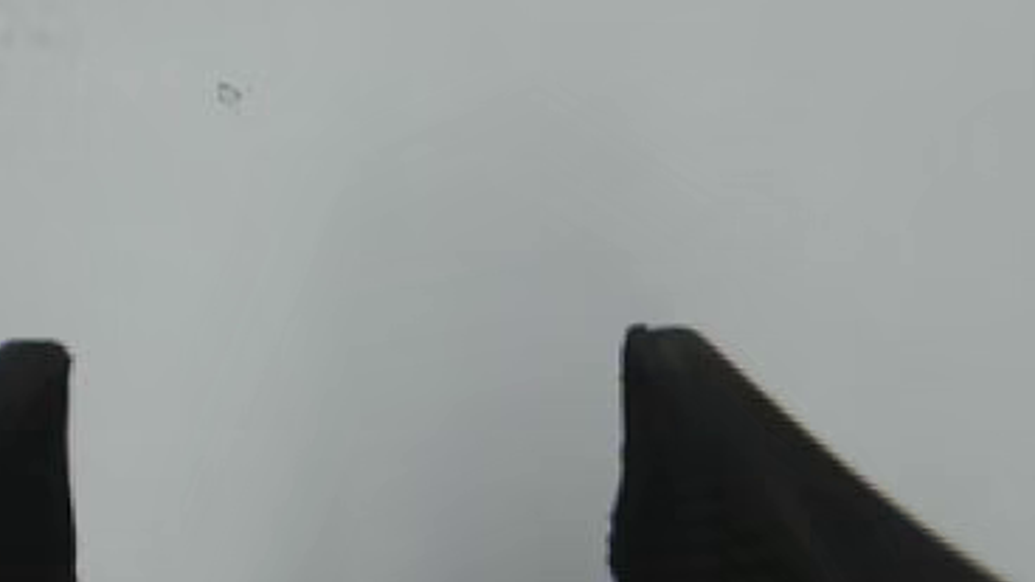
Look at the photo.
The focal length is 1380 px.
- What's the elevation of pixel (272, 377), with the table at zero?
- approximately 0.0 inches
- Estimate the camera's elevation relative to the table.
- approximately 12.9 inches
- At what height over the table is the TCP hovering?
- approximately 8.5 inches
